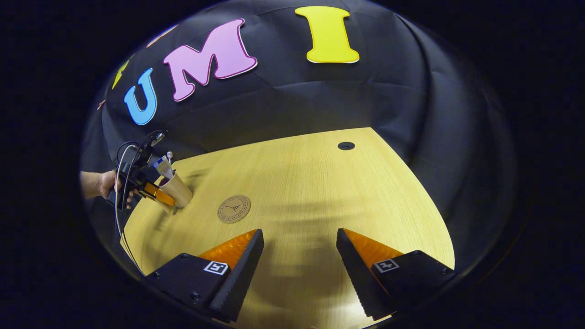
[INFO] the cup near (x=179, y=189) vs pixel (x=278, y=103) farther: Pixel (x=278, y=103)
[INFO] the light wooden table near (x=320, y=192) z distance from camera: 32.1cm
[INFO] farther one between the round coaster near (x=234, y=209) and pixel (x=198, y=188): Pixel (x=198, y=188)
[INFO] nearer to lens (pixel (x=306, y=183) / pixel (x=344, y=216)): Pixel (x=344, y=216)
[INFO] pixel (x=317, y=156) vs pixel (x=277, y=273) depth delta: 25.6cm
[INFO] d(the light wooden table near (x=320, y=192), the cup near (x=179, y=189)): 40.8cm
